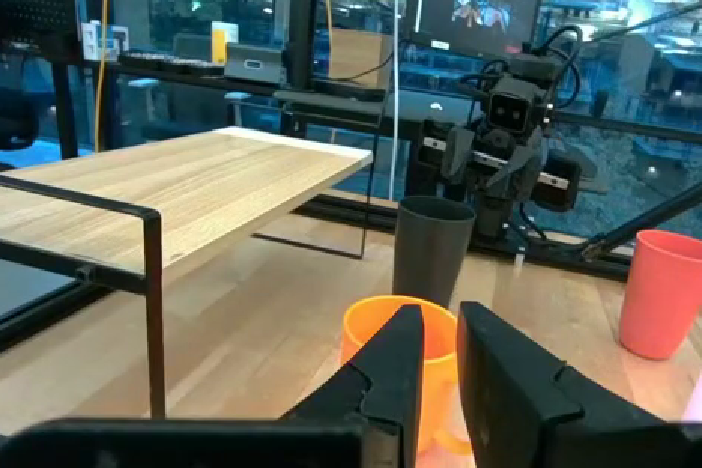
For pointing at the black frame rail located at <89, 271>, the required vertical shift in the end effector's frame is down.
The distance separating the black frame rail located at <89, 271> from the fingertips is 22.3 centimetres.
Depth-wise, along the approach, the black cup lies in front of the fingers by 33.9 centimetres.
